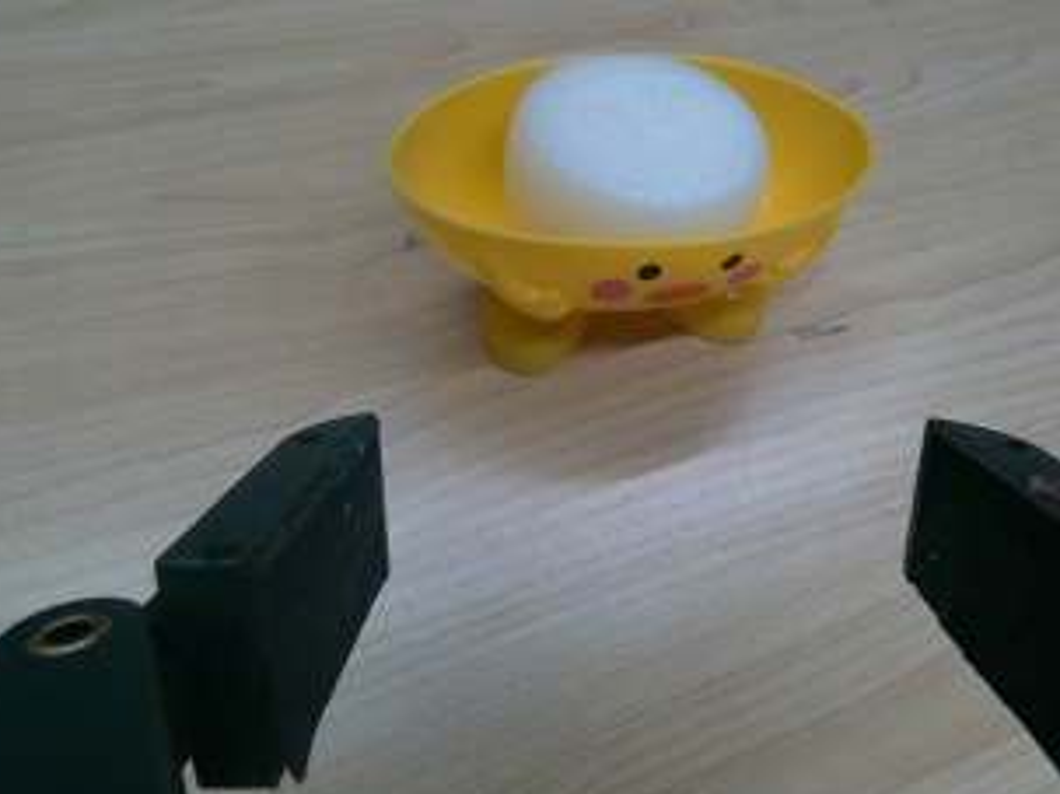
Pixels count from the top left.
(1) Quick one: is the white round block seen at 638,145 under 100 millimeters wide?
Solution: Yes
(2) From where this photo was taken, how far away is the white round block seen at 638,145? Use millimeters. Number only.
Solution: 177
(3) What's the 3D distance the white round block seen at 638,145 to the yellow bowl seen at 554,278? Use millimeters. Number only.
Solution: 37
